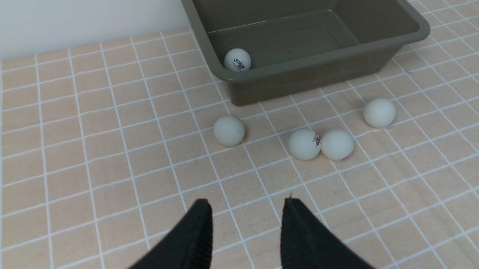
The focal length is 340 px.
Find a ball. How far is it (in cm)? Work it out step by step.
Location: (305, 139)
Endpoints: (288, 144), (321, 144)
Size in pixels = 321 - 288 = 33 px
True size ~ 3.9 cm
Depth = focal length * true size / size in pixels = 340 * 3.9 / 33 = 40.2 cm
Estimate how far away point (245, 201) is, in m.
0.395
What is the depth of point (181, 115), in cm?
46.3
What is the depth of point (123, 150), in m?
0.427
